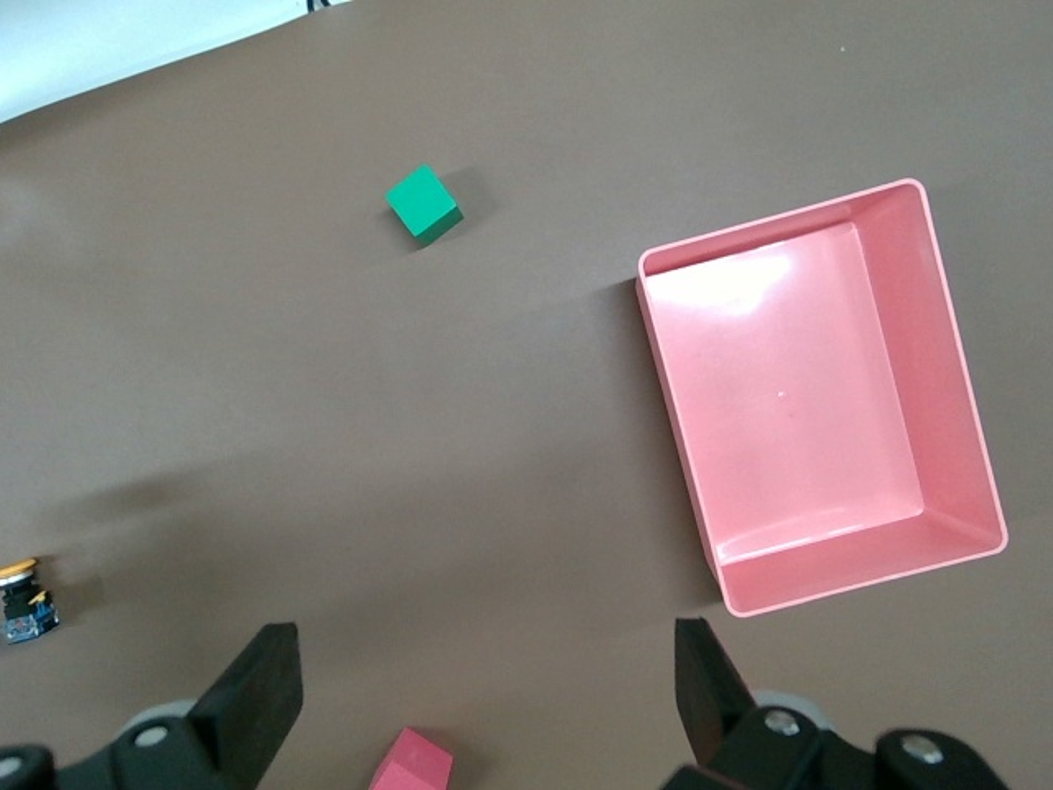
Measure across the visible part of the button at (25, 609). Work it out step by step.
True span ~ 7.7 cm
Opposite edges: (13, 565), (34, 637)
Span in pixels = sqrt((34 - 13)**2 + (637 - 565)**2) = 75 px
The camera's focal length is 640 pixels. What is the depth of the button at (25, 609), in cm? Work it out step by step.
Depth = focal length * true span / span in pixels = 640 * 7.7 / 75 = 65.7 cm
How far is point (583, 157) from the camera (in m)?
0.615
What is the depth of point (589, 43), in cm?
60.8
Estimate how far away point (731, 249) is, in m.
0.600
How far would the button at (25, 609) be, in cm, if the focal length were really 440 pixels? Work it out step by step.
Depth = focal length * true span / span in pixels = 440 * 7.7 / 75 = 45.2 cm
